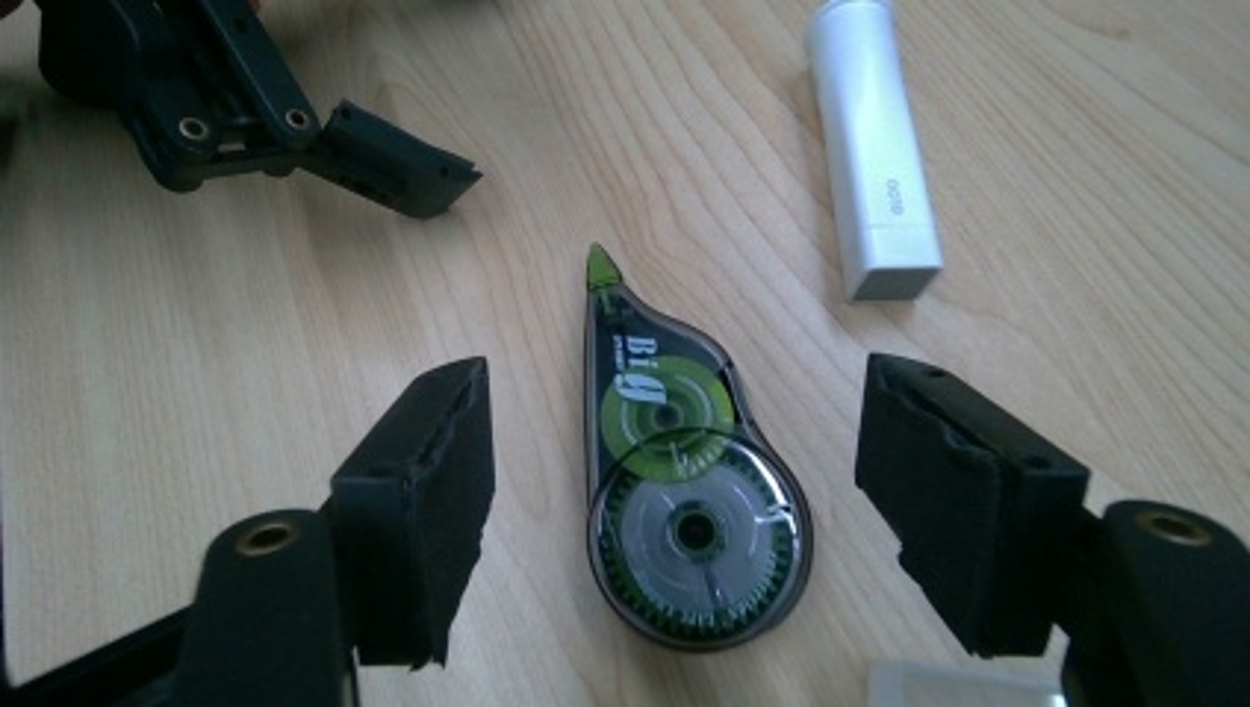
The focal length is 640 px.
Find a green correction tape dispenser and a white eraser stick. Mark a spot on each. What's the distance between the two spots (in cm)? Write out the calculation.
Green correction tape dispenser: pixel (700, 522), depth ≈ 13.8 cm
White eraser stick: pixel (888, 234), depth ≈ 15.7 cm
Difference across the image ≈ 8.2 cm
Depth difference = 15.7 − 13.8 = 1.9 cm
Total distance = √(difference across the image² + depth difference²) = √(8.2² + 1.9²) = 8.4 cm
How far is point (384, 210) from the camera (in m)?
0.192
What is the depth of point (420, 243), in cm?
18.7
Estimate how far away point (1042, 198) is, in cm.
18.3
